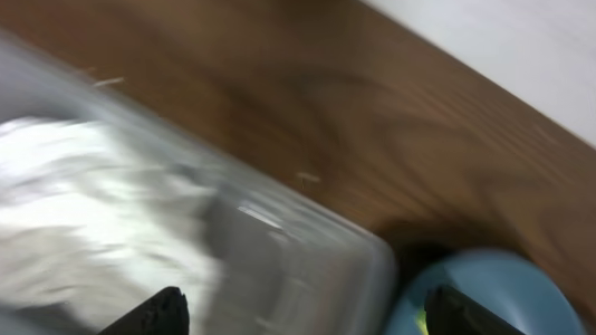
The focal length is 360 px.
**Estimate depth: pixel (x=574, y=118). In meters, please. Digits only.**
0.365

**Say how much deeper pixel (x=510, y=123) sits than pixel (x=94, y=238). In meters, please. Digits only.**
0.162

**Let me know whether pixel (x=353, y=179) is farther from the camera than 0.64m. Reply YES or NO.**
NO.

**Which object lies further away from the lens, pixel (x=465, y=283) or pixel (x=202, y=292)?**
pixel (x=465, y=283)

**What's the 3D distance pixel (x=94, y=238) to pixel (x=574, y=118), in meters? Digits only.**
0.438

